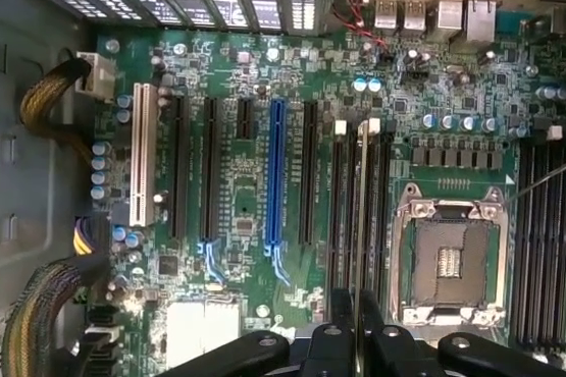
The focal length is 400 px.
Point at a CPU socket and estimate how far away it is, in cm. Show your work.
Position in the image: (450, 256)
Endpoints: (446, 324), (450, 200)
Size in pixels = √((450 - 446)² + (324 - 200)²) = 124 px
True size ≈ 8.1 cm
Distance from the camera = focal length · true size / size in pixels = 400 · 8.1 / 124 = 26.1 cm
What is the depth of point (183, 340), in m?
0.25
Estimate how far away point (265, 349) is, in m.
0.10
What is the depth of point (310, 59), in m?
0.26
